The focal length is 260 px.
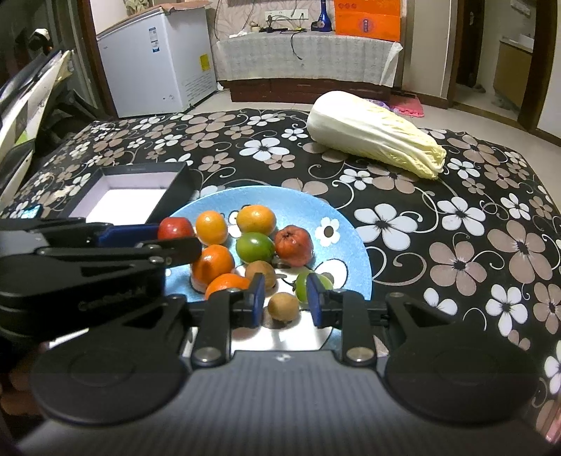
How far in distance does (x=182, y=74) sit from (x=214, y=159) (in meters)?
1.69

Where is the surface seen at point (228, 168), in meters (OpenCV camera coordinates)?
(-0.081, -0.069, 0.366)

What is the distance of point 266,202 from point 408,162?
0.20 meters

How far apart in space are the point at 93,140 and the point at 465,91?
3.16 m

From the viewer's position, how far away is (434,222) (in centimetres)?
26.6

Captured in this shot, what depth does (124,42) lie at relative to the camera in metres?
1.38

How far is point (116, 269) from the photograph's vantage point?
92 mm

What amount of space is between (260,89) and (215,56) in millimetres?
674

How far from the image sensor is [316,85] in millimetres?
1589

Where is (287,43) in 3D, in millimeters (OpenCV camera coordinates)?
(18, -1107, 1415)

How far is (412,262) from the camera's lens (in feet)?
0.76

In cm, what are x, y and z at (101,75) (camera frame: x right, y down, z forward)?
(-160.6, -122.7, 161.5)

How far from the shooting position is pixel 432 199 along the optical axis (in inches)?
11.56

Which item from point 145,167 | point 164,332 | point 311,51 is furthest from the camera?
point 311,51

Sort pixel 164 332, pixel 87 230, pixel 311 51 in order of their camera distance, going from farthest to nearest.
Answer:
1. pixel 311 51
2. pixel 87 230
3. pixel 164 332

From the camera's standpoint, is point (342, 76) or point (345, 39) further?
point (342, 76)

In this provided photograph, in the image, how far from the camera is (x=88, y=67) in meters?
1.54

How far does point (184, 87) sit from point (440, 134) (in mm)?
1846

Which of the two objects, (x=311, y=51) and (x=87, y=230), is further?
(x=311, y=51)

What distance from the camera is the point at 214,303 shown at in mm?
83

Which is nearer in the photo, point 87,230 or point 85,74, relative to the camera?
point 87,230

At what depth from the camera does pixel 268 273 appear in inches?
8.20

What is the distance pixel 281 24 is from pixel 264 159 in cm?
192.9
